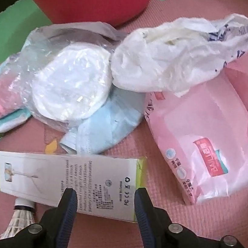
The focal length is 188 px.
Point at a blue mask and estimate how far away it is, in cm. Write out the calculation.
Position in the image: (106, 126)
Edge pixels: (94, 112), (122, 140)
Size in pixels = sqrt((122 - 94)^2 + (140 - 112)^2) = 40 px
Real size: about 4.3 cm
Distance = focal length * real size / size in pixels = 188 * 4.3 / 40 = 20.2 cm
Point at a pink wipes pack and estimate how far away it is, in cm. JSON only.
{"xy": [213, 141], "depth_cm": 11.9}
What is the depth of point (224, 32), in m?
0.13
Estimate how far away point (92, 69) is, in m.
0.21
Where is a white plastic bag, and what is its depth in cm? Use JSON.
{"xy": [183, 53], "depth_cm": 10.2}
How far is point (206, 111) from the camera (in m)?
0.11
